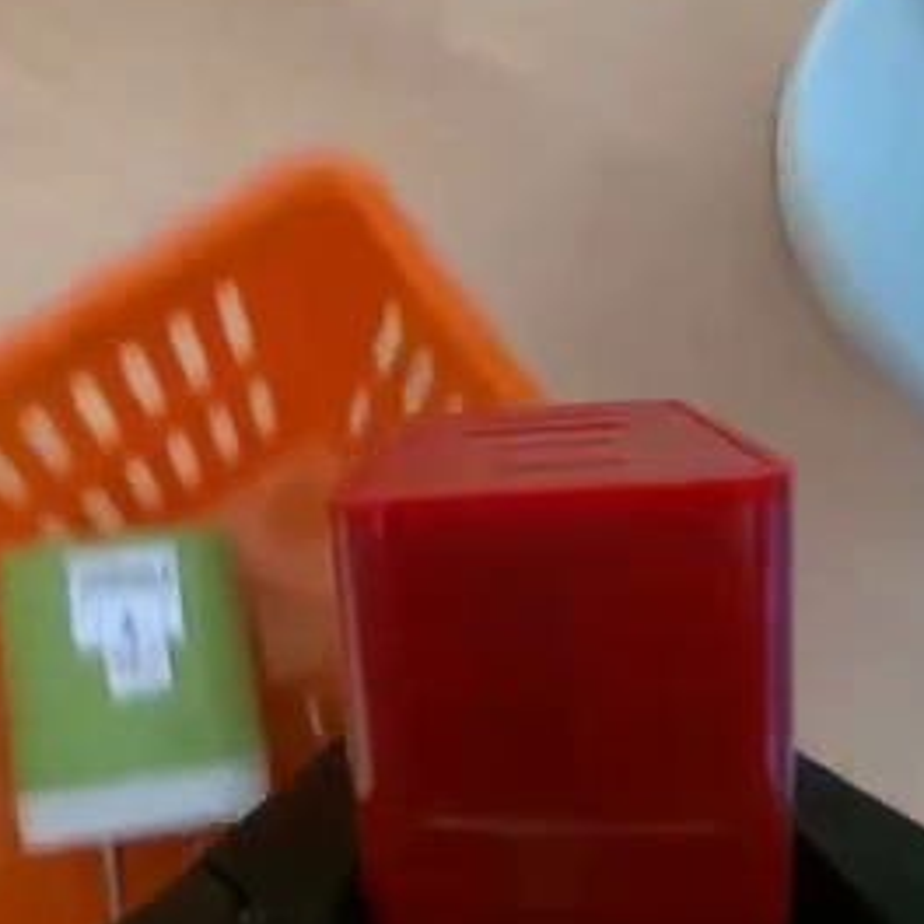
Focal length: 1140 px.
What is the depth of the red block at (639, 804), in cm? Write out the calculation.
Real size: about 2.6 cm
Opposite edges: (362, 804), (792, 804)
Size in the image = 792 - 362 = 430 px
Distance from the camera = focal length * real size / size in the image = 1140 * 2.6 / 430 = 6.9 cm
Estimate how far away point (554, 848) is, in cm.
6.8
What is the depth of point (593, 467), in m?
0.07
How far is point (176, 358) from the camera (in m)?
0.14
